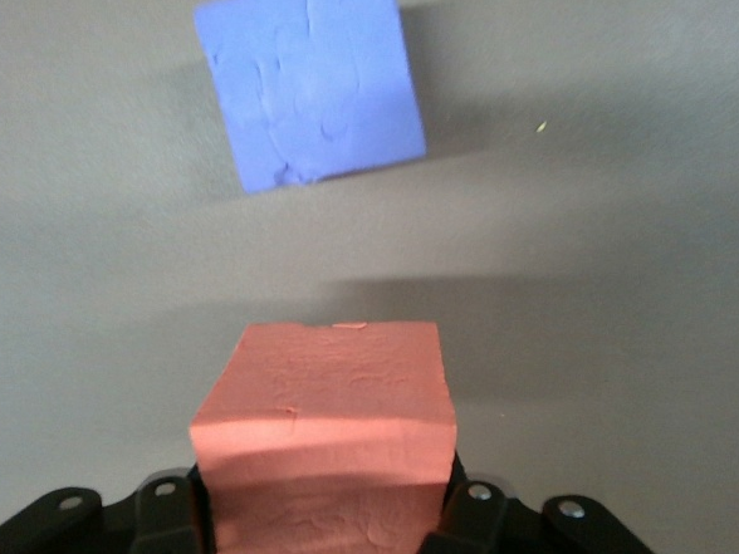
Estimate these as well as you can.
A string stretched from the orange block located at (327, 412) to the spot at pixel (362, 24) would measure 11.2cm.
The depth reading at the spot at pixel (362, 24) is 14.5cm.
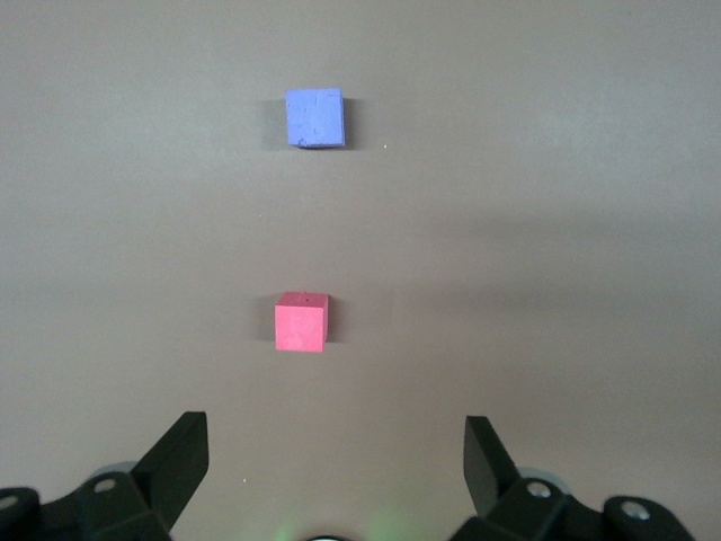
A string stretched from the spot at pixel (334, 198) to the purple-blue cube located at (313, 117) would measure 11.1cm.
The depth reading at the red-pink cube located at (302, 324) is 54.4cm.
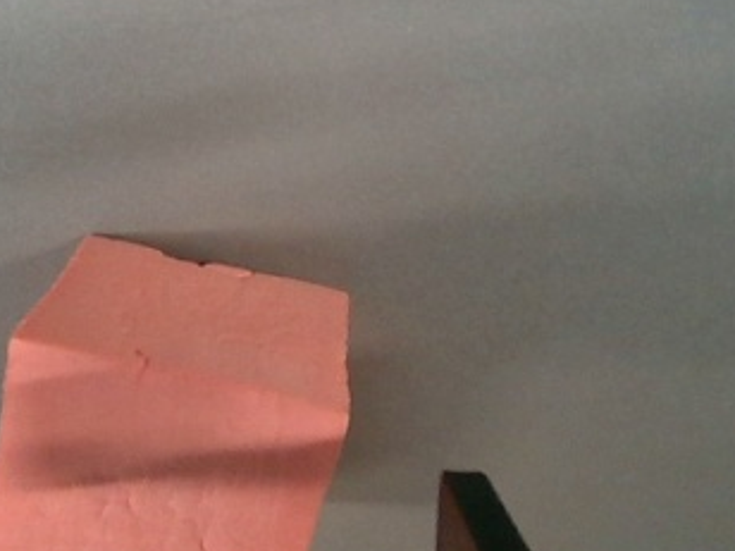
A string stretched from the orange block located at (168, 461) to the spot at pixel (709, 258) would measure 12.8cm.
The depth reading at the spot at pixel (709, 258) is 21.9cm.
